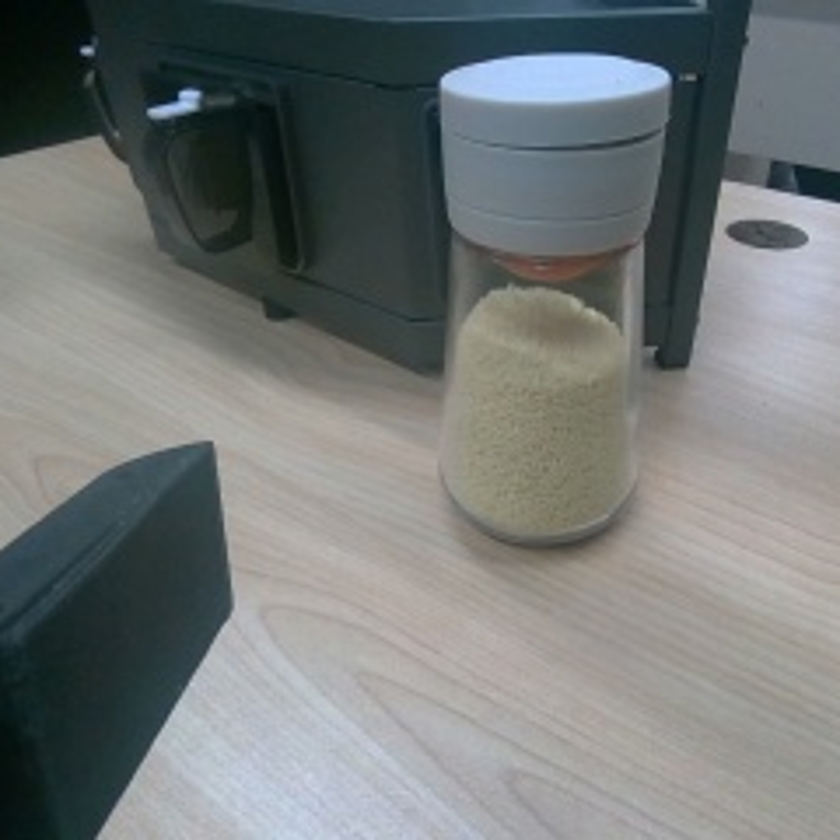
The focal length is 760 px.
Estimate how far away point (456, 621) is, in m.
0.237
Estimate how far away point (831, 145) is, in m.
1.491
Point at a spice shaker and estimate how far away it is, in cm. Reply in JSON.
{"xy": [551, 117], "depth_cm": 18.1}
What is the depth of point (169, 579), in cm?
7.8
